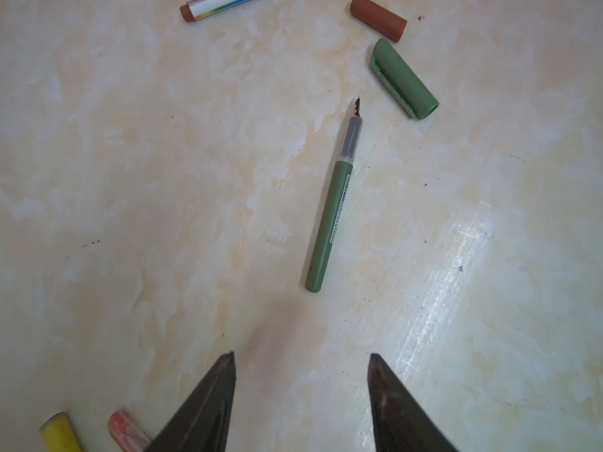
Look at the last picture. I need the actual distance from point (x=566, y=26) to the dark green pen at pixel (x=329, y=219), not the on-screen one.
8.2 in

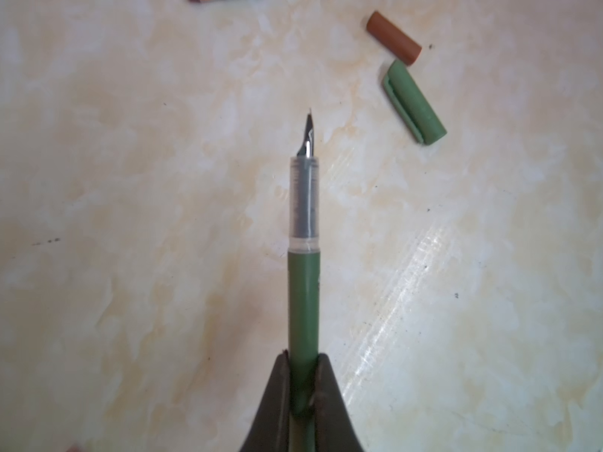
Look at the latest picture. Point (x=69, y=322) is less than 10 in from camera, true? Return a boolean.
true

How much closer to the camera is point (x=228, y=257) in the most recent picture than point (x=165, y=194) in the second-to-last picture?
1.0 in

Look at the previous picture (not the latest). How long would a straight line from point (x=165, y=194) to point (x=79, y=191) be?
2.6 in

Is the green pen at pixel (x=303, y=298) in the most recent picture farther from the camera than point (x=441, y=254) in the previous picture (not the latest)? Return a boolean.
false

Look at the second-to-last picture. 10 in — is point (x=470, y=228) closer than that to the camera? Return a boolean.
true

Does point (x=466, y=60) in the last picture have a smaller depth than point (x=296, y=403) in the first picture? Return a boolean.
false

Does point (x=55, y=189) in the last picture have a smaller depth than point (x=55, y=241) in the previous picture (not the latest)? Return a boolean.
true

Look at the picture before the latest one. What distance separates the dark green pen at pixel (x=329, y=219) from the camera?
6.4 in

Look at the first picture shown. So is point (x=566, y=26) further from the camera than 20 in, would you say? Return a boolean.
false

